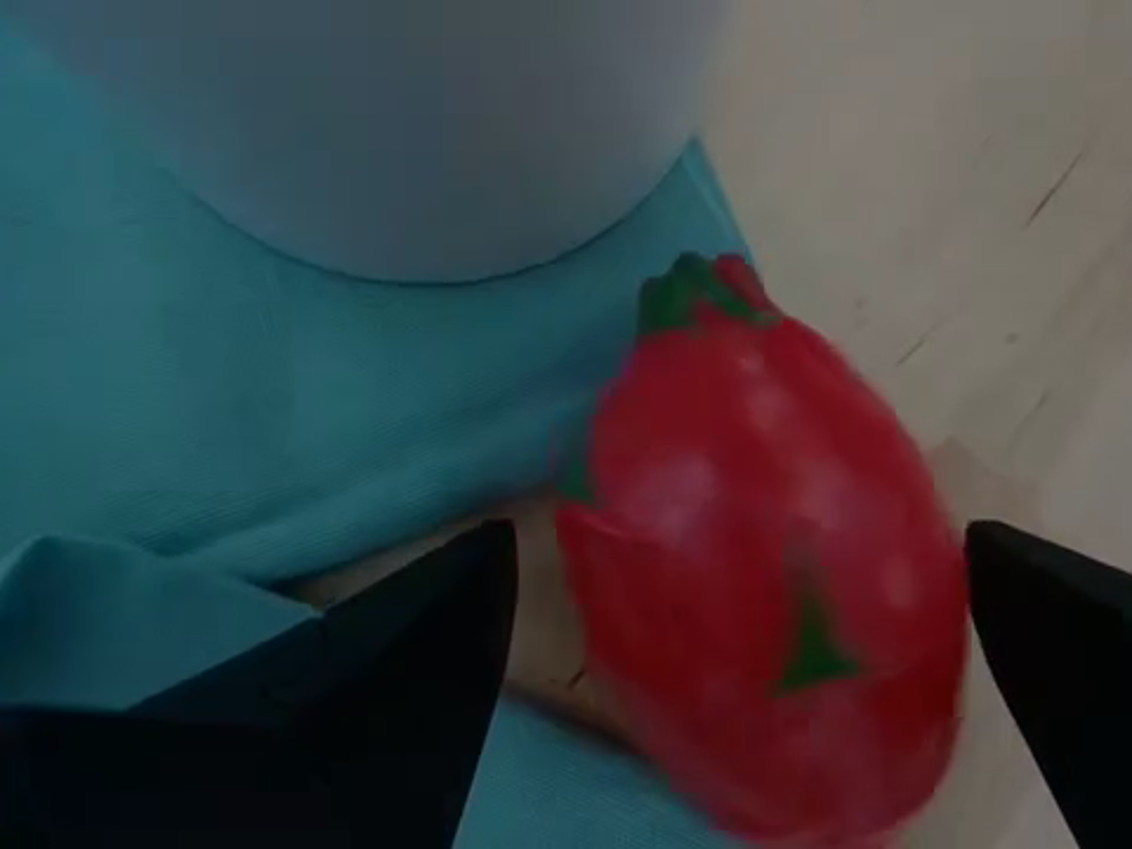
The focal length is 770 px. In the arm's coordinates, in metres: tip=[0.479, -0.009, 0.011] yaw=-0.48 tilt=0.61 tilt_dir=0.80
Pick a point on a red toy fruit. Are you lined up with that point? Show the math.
Red toy fruit: pixel (767, 588)
Going straight down, the gripper lands at: (746, 566)
Gap right in the picture ≈ -0.007 m (measured parallel to the ground, though from here the point appears right of the landing spot)
Gap up in the picture ≈ -0.005 m
Picture right, in the arm's axes = (cos(yaw), sin(yaw)) = (cos(-0.48), sin(-0.48)) = (0.887, -0.462)
Picture up, in the arm's axes = (-sin(yaw), cos(yaw)) = (0.462, 0.887)
Move = gap right * picture right + gap up * picture up = -0.007 * (0.887, -0.462) + (-0.005) * (0.462, 0.887) = (-0.009, -0.001) m
New position = tip + move = (0.479, -0.009) + (-0.009, -0.001) = (0.470, -0.010) m
Length of the move = sqrt((-0.009)^2 + (-0.001)^2) = 0.009 m
Lined up (within 0.02 m)? 0.009 < 0.02, so yes
